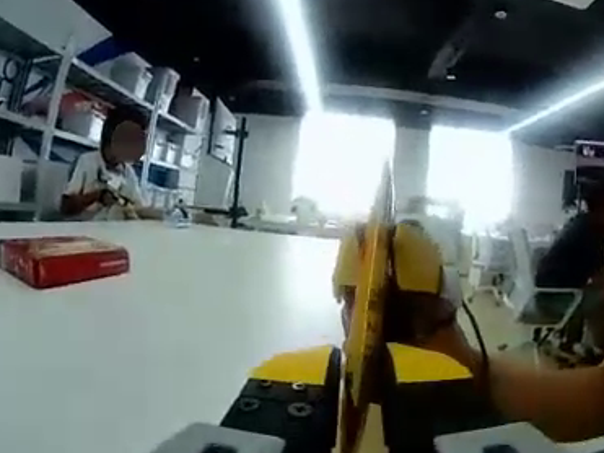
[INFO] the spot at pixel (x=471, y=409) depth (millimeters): 68
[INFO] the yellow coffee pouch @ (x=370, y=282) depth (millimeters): 134
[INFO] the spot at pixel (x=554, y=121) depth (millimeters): 3864
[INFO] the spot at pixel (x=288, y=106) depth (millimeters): 4872
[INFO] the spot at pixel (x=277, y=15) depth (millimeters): 2970
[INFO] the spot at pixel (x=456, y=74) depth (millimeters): 3474
